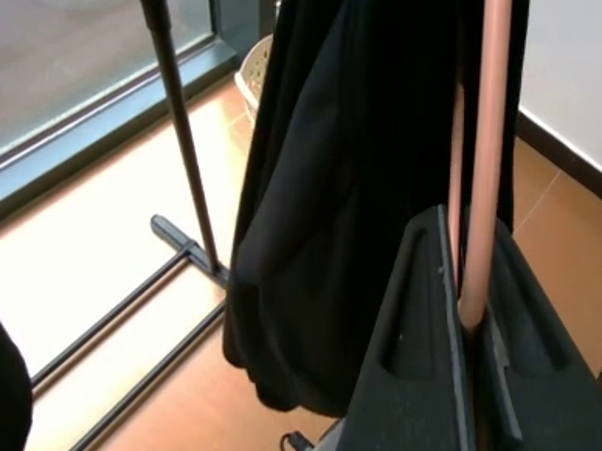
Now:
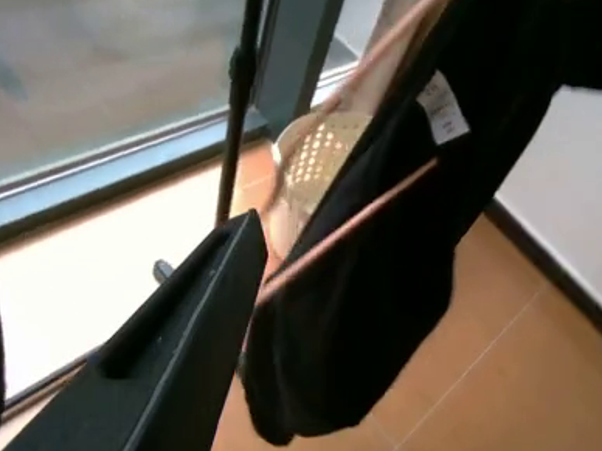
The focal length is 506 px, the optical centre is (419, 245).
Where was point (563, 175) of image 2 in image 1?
[560, 51]
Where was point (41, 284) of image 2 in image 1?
[45, 259]
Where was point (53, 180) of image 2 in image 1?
[30, 153]
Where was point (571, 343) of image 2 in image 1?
[591, 229]
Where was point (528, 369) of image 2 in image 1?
[549, 262]
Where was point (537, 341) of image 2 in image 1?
[555, 233]
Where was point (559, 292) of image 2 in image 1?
[573, 179]
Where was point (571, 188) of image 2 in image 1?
[570, 64]
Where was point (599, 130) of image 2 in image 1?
out of view
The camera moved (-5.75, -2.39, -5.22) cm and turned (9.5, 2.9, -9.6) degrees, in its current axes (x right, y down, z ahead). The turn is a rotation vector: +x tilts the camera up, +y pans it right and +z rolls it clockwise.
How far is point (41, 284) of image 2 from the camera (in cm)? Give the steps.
Match in image 1: (45, 259)
Lens distortion: too large to triangulate
Estimated depth: about 116.0 cm
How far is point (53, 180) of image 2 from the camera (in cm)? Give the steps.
Match in image 1: (30, 153)
Lens distortion: too large to triangulate
Estimated depth: about 127.0 cm
